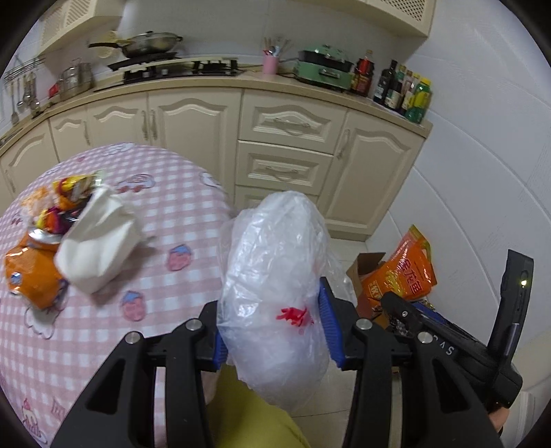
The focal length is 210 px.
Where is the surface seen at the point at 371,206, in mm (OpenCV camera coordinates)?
(504, -127, 1060)

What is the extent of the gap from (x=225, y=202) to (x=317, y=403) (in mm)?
843

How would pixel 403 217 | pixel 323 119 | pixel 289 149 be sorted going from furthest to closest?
1. pixel 403 217
2. pixel 289 149
3. pixel 323 119

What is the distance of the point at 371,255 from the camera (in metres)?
0.98

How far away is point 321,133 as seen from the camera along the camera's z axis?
30.70 inches

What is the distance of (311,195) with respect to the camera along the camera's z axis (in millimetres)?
1017

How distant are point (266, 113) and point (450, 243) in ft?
2.85

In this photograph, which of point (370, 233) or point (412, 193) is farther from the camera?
point (370, 233)

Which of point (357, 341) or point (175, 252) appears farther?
point (175, 252)

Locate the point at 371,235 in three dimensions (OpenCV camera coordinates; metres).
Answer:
(0.577, 0.031, 1.214)

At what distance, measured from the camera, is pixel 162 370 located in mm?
119

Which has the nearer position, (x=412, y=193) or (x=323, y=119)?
(x=323, y=119)

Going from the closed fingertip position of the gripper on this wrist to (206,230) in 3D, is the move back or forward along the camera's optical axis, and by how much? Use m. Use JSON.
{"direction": "forward", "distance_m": 0.091}

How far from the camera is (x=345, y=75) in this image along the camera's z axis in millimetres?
690

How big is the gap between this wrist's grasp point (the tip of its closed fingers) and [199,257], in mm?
100

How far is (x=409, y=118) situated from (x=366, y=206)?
523 millimetres

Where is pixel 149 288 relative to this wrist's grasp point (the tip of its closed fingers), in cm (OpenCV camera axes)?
(-11.7, 1.8, 3.2)

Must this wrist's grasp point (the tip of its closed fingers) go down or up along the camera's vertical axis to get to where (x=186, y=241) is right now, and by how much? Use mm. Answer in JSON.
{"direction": "up", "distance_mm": 24}

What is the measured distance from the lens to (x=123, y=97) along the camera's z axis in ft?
1.93

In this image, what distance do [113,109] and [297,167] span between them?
2.979ft

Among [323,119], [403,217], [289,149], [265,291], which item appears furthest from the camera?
[403,217]

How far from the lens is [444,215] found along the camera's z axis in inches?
25.67

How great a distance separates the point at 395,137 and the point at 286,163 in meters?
0.51

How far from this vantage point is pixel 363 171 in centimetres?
90.2

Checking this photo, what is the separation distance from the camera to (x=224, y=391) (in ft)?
0.83

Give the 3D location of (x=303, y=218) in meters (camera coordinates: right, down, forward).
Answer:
(0.015, -0.007, 0.123)

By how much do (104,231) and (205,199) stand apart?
0.14 meters
